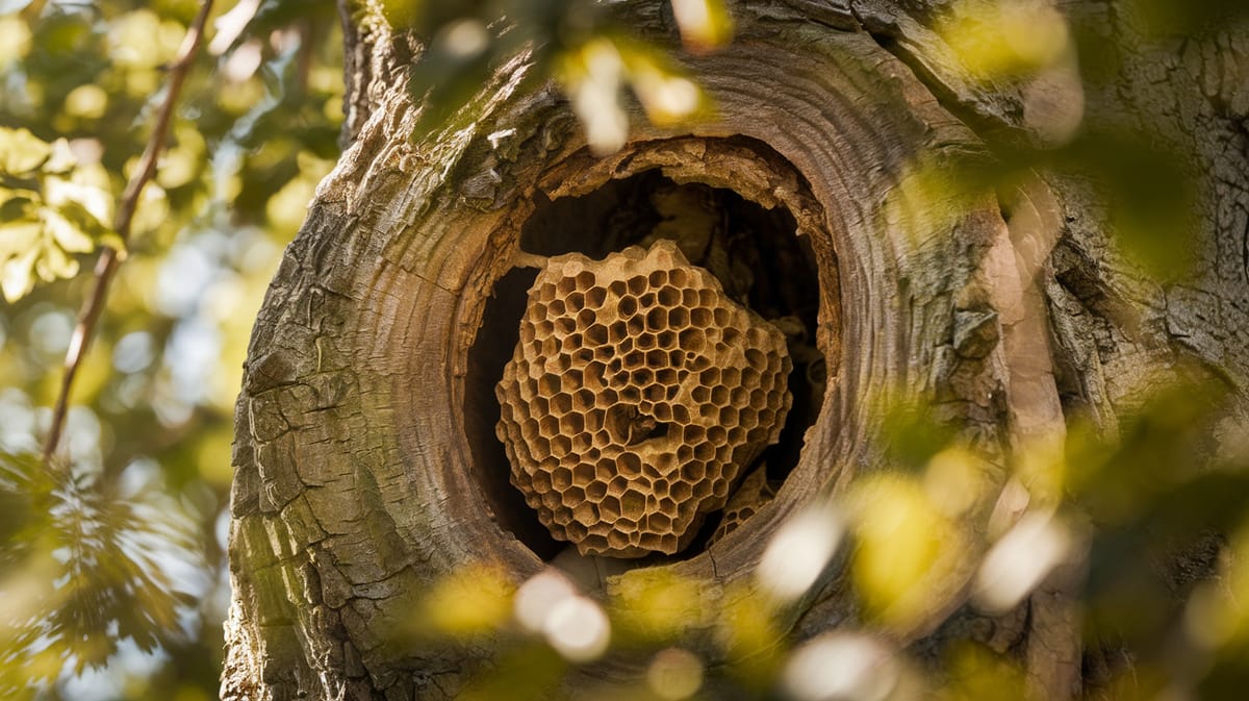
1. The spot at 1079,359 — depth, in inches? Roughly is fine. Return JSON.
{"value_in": 15}
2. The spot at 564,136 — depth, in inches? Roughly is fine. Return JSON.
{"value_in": 16}
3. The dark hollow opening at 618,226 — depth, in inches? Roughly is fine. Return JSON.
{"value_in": 19}
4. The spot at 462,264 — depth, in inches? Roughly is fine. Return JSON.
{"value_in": 16}
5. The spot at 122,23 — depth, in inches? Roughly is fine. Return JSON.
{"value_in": 25}
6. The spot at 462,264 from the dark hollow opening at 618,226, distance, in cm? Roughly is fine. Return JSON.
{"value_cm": 9}
